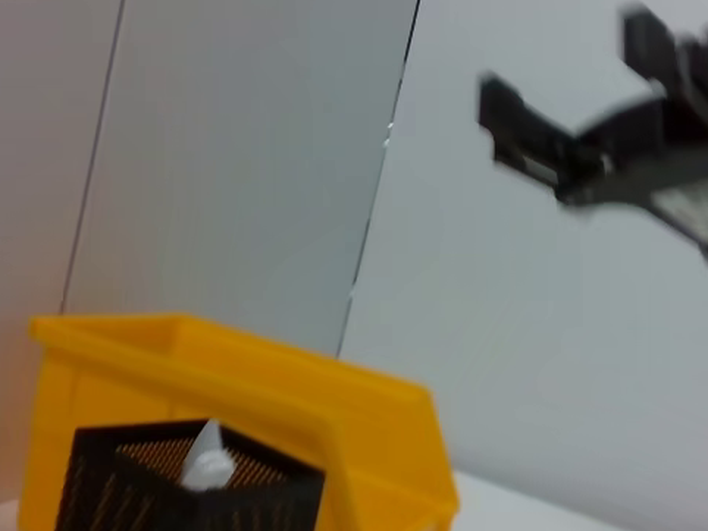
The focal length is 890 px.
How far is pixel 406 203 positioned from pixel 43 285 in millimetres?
435

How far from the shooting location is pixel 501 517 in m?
0.722

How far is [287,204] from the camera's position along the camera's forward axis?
29.27 inches

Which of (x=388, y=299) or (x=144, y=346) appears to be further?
(x=388, y=299)

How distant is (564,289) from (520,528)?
0.753 feet

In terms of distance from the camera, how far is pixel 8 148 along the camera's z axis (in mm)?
477

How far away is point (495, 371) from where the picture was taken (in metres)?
0.846

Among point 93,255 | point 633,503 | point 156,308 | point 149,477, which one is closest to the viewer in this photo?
point 149,477

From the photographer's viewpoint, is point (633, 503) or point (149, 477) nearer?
point (149, 477)

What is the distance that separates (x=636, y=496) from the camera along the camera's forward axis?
0.802m

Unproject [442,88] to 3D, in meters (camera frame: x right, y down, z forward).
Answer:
(0.086, -0.171, 0.872)

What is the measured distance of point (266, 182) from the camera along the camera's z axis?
0.708m

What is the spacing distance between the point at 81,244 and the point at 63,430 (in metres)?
0.123

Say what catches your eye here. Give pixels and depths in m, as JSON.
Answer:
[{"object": "yellow trash can", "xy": [359, 439], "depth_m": 0.534}]

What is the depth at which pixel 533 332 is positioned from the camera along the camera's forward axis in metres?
0.835

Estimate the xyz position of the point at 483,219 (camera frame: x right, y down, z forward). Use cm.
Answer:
(12.3, -4.4, 85.4)

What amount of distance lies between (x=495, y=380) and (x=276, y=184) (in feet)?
0.952

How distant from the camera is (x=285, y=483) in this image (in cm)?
32.9
